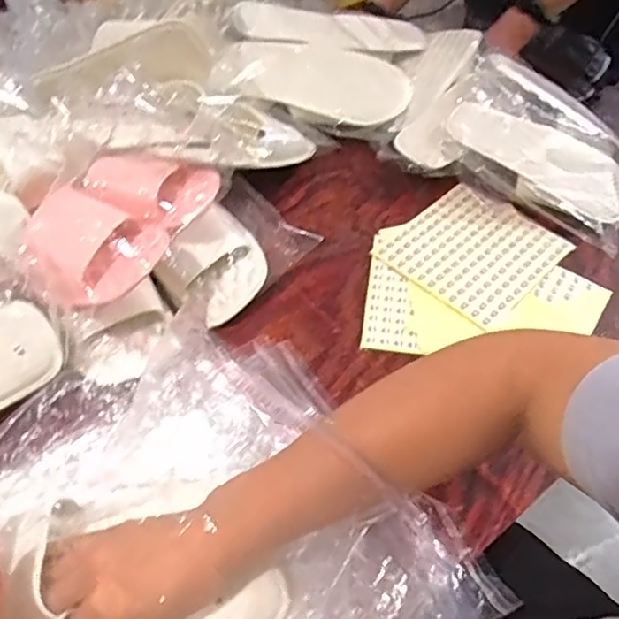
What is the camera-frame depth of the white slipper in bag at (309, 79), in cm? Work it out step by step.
Edges: (215, 63), (411, 99)
Physical size across the view ≈ 26.9 cm
Apparent size = √((411 − 215)² + (99 − 63)²) = 199 px
Focal length ≈ 580 px
Depth = focal length × physical size ÷ apparent size = 580 × 26.9 ÷ 199 = 78.4 cm
